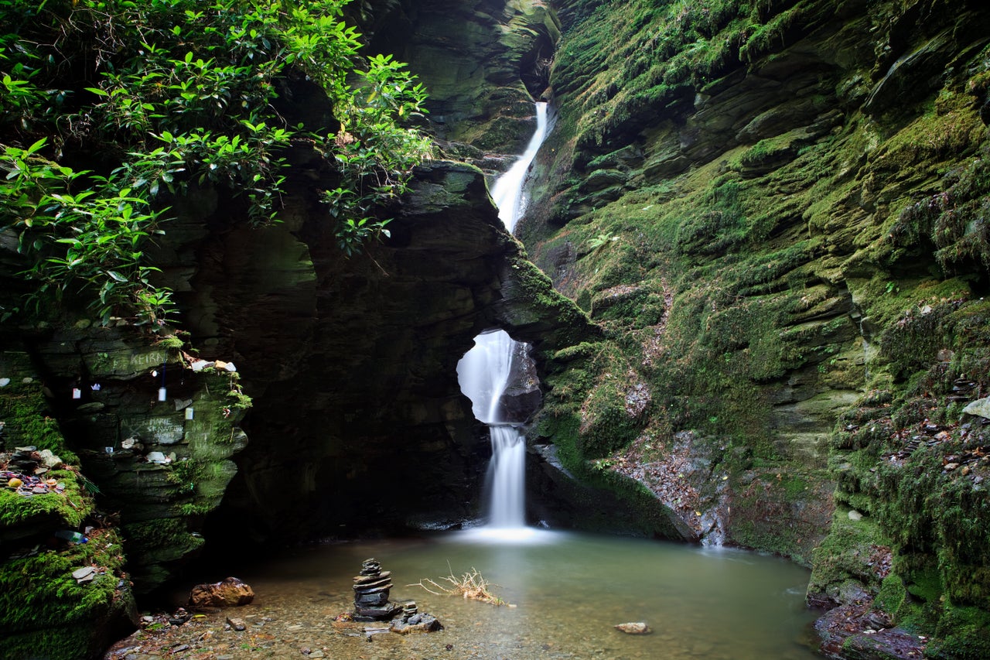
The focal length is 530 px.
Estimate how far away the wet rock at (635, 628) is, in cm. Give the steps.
Edges: (614, 628), (650, 628)
Actual size ≈ 33.8 cm
Size in the image = 650 − 614 = 36 px
Depth = focal length × actual size / size in the image = 530 × 33.8 / 36 = 497.6 cm
